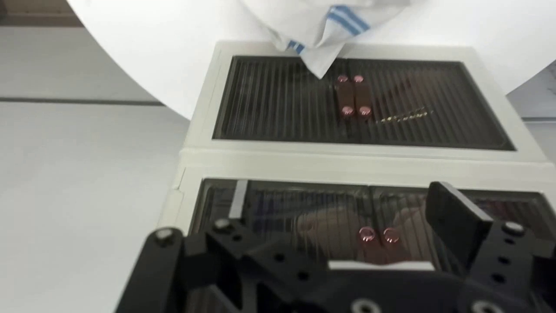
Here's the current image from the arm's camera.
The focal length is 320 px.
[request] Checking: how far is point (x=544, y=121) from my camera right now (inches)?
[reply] 35 inches.
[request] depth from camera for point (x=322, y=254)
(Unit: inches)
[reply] 13 inches.
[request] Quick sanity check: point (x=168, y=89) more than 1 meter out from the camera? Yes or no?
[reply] No.
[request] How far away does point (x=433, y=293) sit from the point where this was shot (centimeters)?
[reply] 9 centimeters.
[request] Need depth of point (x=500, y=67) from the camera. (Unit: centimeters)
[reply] 61 centimeters.
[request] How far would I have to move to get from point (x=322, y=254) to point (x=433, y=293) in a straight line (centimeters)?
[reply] 25 centimeters.
